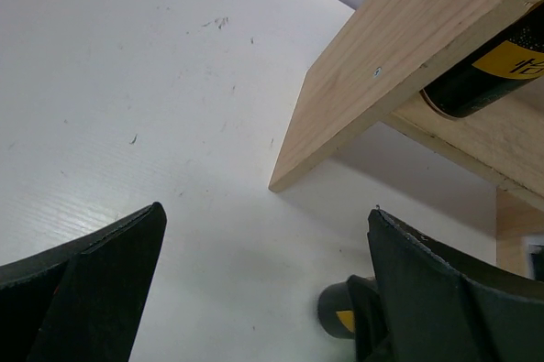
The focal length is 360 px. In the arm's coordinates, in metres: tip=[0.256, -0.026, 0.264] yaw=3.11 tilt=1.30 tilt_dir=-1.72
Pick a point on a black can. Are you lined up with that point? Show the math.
Black can: pixel (536, 44)
Spot straight below the gripper: (172, 277)
Error right in the image ≈ 0.143 m
Error up in the image ≈ 0.106 m
Image right, in the arm's axes = (cos(yaw), sin(yaw)) = (cos(3.11), sin(3.11)) = (-1.000, 0.032)
Image up, in the arm's axes = (-sin(yaw), cos(yaw)) = (-0.032, -1.000)
Move = error right × image right + error up × image up = 0.143 × (-1.000, 0.032) + 0.106 × (-0.032, -1.000) = (-0.146, -0.101) m
Goal = tip + move = (0.256, -0.026) + (-0.146, -0.101) = (0.110, -0.127) m
Distance to move = √((-0.146)² + (-0.101)²) = 0.178 m
Lined up (within 0.02 m)? 0.178 ≥ 0.02, so no
